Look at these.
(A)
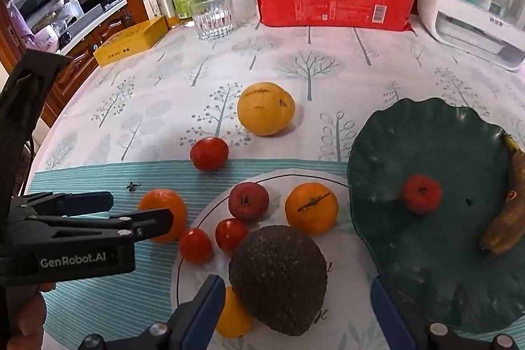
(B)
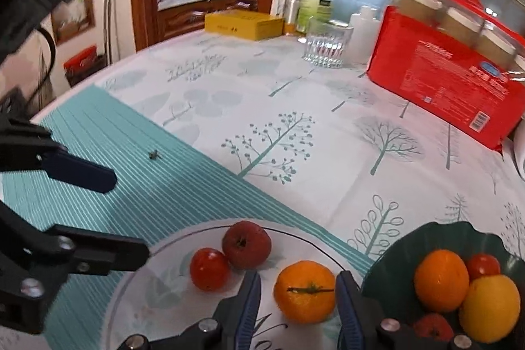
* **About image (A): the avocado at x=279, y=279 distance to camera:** 5.3 inches.
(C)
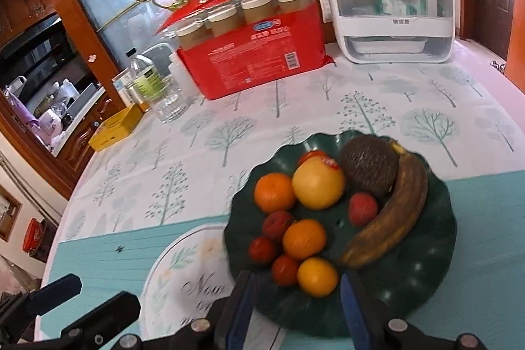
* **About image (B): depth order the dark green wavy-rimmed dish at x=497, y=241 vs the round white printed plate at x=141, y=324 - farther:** The dark green wavy-rimmed dish.
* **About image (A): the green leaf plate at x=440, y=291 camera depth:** 6.3 inches.
